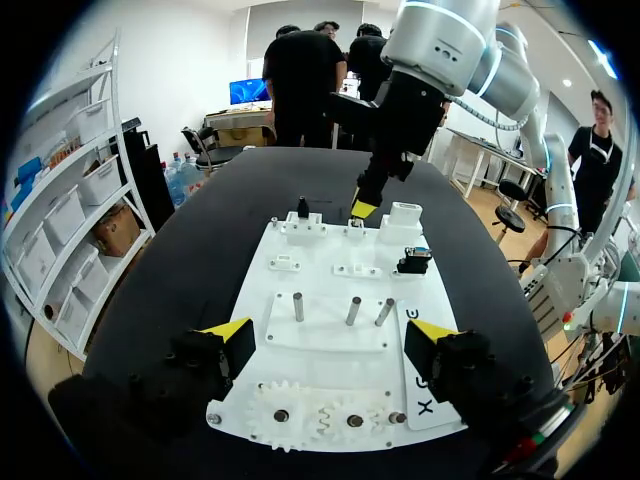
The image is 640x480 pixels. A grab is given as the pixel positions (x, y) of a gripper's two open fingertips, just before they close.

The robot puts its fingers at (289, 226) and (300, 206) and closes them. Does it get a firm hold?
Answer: Yes

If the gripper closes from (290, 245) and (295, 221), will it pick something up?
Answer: No

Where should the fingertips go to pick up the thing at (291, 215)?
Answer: [[284, 218], [323, 214]]

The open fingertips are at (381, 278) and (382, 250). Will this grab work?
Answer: No

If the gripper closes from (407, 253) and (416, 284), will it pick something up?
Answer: Yes

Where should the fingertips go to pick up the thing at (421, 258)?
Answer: [[401, 251], [423, 285]]

